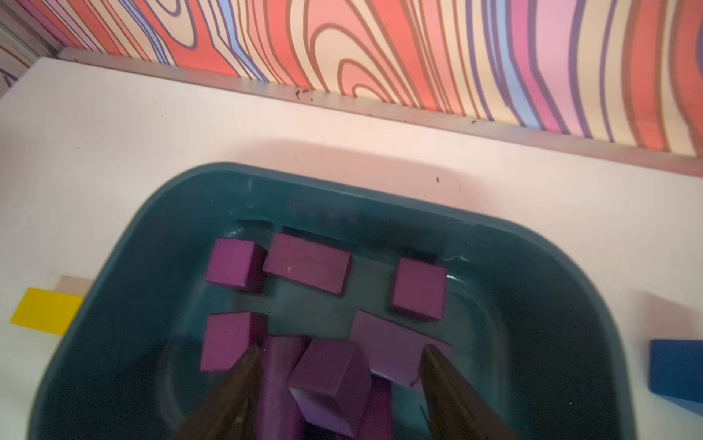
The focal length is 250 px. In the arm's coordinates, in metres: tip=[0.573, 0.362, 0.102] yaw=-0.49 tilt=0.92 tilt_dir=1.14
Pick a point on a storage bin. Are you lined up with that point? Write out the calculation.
Storage bin: at (152, 213)
Where the gripper would land if lowered vertically: (347, 357)
Gap right in the picture ≈ -0.121 m
Gap up in the picture ≈ 0.075 m
Picture right, in the arm's axes = (cos(yaw), sin(yaw)) = (cos(-0.49), sin(-0.49)) = (0.882, -0.471)
Picture up, in the arm's axes = (-sin(yaw), cos(yaw)) = (0.471, 0.882)
Move = gap right × picture right + gap up × picture up = -0.121 × (0.882, -0.471) + 0.075 × (0.471, 0.882) = (-0.071, 0.123) m
New position = tip + move = (0.573, 0.362) + (-0.071, 0.123) = (0.502, 0.485) m
Distance to move = √((-0.071)² + 0.123²) = 0.142 m
Lined up (within 0.02 m)? 0.142 ≥ 0.02, so no
